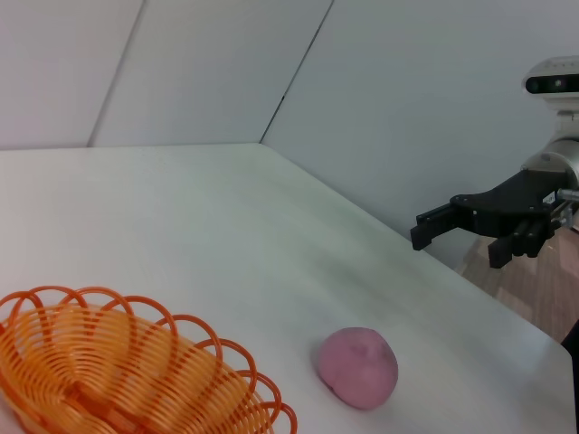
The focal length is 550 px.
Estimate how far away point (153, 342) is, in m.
0.347
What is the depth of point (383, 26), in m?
0.830
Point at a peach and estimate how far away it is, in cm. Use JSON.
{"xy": [356, 366], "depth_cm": 41.2}
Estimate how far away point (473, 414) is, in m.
0.506
